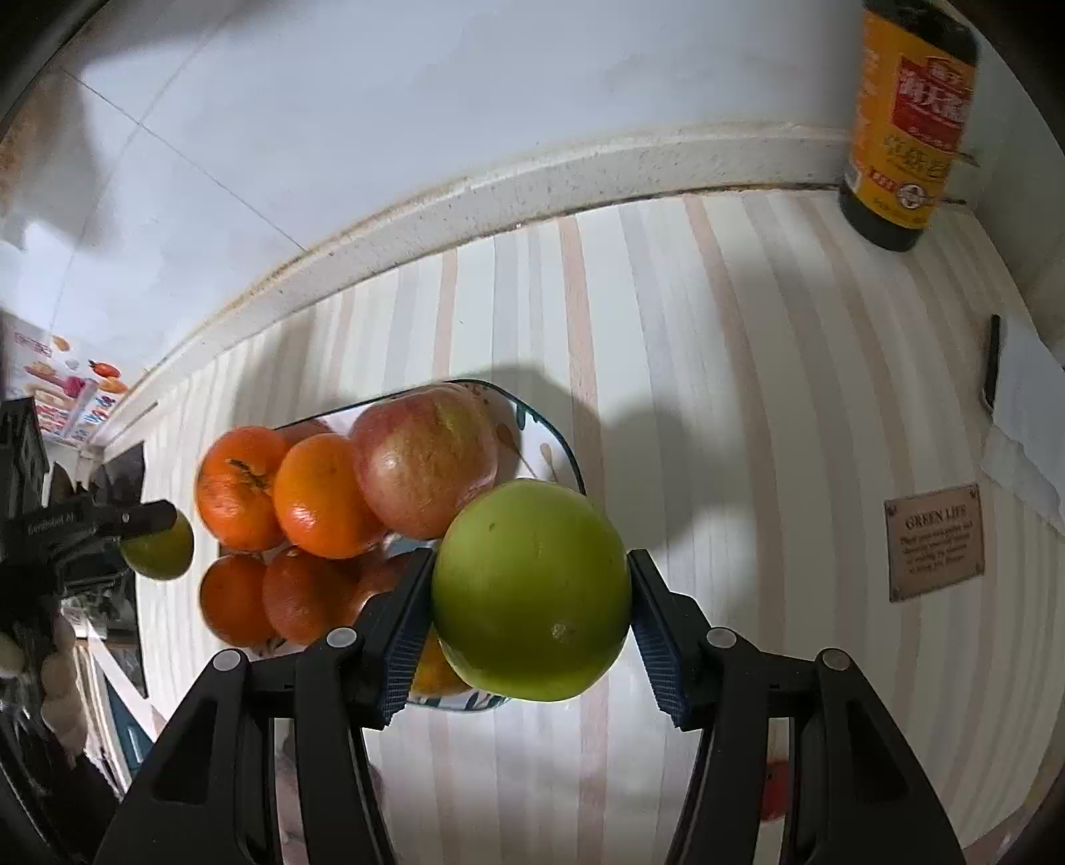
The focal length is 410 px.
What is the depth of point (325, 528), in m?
0.169
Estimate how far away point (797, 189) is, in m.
0.184
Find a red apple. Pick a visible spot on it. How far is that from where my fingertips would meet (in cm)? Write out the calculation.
Where the fingertips would meet: pixel (533, 565), depth ~ 12.9 cm
Red apple: pixel (426, 463), depth ~ 14.7 cm
Forward = object depth - fingertip depth = 14.7 - 12.9 = 1.8 cm
Right of the fingertips ~ -3.9 cm
Down from the fingertips ~ -3.2 cm
Distance = sqrt(forward**2 + right**2 + down**2) = sqrt(1.8**2 + (-3.9)**2 + (-3.2)**2) = 5.4 cm
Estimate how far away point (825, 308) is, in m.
0.167
